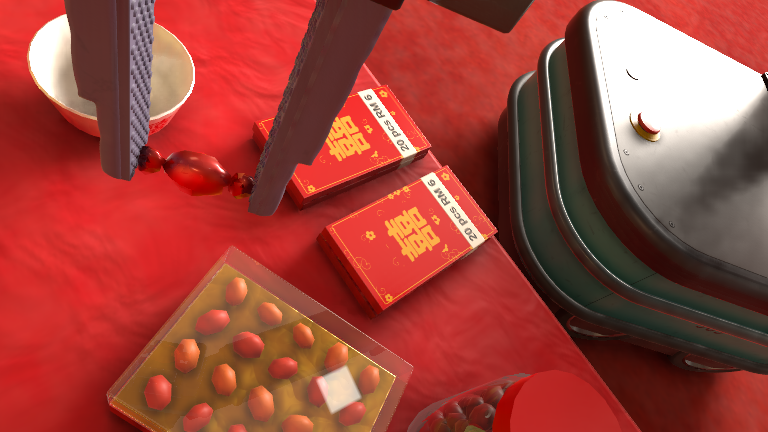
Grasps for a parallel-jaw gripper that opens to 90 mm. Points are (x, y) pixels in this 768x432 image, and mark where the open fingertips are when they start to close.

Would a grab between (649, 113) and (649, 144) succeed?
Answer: Yes

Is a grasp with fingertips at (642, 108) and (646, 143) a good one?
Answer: Yes

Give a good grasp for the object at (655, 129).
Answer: [[630, 109], [660, 142]]

